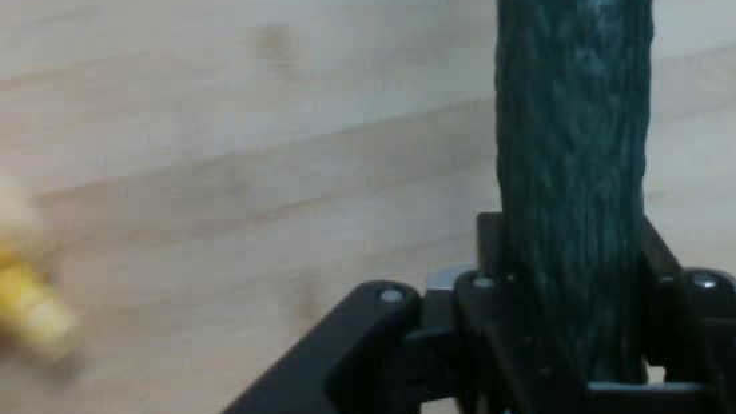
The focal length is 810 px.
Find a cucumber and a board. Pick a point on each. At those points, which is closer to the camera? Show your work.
Cucumber: at (575, 72), depth: about 14.3 cm
Board: at (242, 87), depth: about 31.0 cm
Depths: 14.3 < 31.0
Answer: cucumber
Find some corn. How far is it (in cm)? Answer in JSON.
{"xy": [30, 305], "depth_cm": 26.0}
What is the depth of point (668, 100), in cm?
30.8
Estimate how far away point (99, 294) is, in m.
0.29
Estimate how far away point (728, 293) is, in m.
0.13
